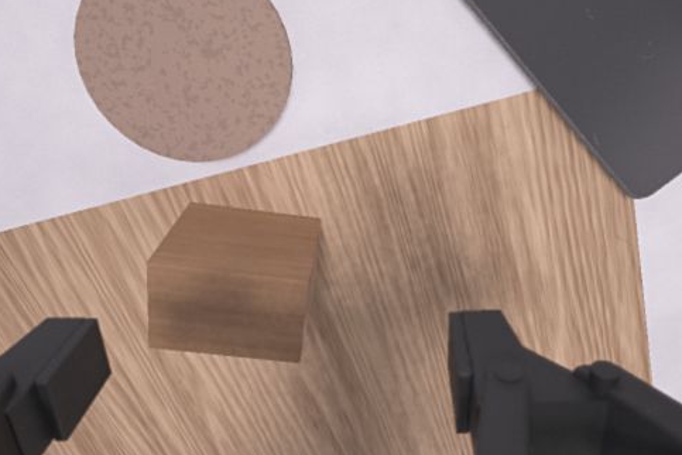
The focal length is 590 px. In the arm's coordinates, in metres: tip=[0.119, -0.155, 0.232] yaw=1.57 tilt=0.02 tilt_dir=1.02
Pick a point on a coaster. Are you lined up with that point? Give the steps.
Coaster: at (182, 52)
Going straight down, the gripper lands at: (335, 114)
Gap right in the image ≈ -0.062 m
Gap up in the image ≈ 0.028 m
Image right, in the arm's axes = (cos(yaw), sin(yaw)) = (cos(1.57), sin(1.57)) = (0.001, 1.000)
Image up, in the arm's axes = (-sin(yaw), cos(yaw)) = (-1.000, 0.001)
Move = gap right × image right + gap up × image up = -0.062 × (0.001, 1.000) + 0.028 × (-1.000, 0.001) = (-0.028, -0.062) m
Goal = tip + move = (0.119, -0.155) + (-0.028, -0.062) = (0.091, -0.217) m
Length of the move = √((-0.028)² + (-0.062)²) = 0.068 m
Lined up (within 0.02 m)? 0.068 ≥ 0.02, so no
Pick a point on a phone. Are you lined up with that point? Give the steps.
Phone: at (603, 23)
Going straight down, the gripper lands at: (335, 114)
Gap right in the image ≈ 0.114 m
Gap up in the image ≈ 0.038 m
Image right, in the arm's axes = (cos(yaw), sin(yaw)) = (cos(1.57), sin(1.57)) = (0.001, 1.000)
Image up, in the arm's axes = (-sin(yaw), cos(yaw)) = (-1.000, 0.001)
Move = gap right × image right + gap up × image up = 0.114 × (0.001, 1.000) + 0.038 × (-1.000, 0.001) = (-0.038, 0.114) m
Goal = tip + move = (0.119, -0.155) + (-0.038, 0.114) = (0.081, -0.041) m
Length of the move = √((-0.038)² + 0.114²) = 0.120 m
Lined up (within 0.02 m)? 0.120 ≥ 0.02, so no
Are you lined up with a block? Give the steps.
Block: at (233, 283)
Going straight down, the gripper lands at: (335, 114)
Gap right in the image ≈ -0.039 m
Gap up in the image ≈ -0.052 m
Image right, in the arm's axes = (cos(yaw), sin(yaw)) = (cos(1.57), sin(1.57)) = (0.001, 1.000)
Image up, in the arm's axes = (-sin(yaw), cos(yaw)) = (-1.000, 0.001)
Move = gap right × image right + gap up × image up = -0.039 × (0.001, 1.000) + (-0.052) × (-1.000, 0.001) = (0.052, -0.039) m
Goal = tip + move = (0.119, -0.155) + (0.052, -0.039) = (0.171, -0.194) m
Length of the move = √(0.052² + (-0.039)²) = 0.065 m
Lined up (within 0.02 m)? 0.065 ≥ 0.02, so no
